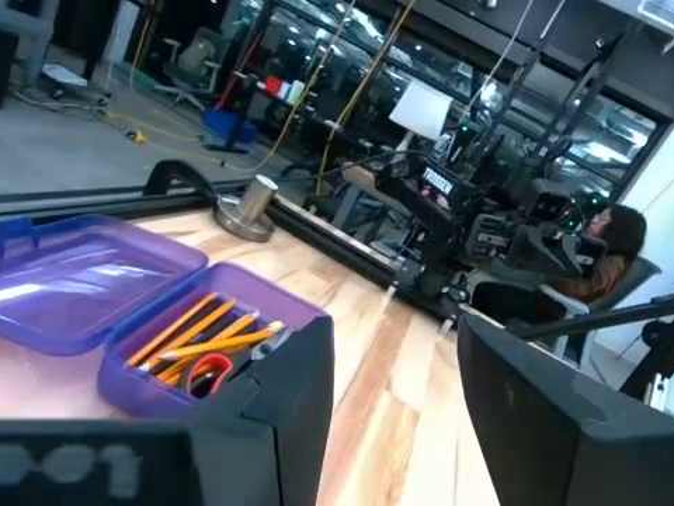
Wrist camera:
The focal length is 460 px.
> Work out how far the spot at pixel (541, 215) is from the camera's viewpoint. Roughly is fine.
Roughly 59 centimetres
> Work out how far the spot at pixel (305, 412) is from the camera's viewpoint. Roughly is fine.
Roughly 7 centimetres
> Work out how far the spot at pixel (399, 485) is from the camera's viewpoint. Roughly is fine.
Roughly 36 centimetres
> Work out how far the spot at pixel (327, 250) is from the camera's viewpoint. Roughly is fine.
Roughly 78 centimetres
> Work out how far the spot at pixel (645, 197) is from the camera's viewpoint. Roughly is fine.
Roughly 331 centimetres
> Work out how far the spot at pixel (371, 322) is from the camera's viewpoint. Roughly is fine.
Roughly 62 centimetres
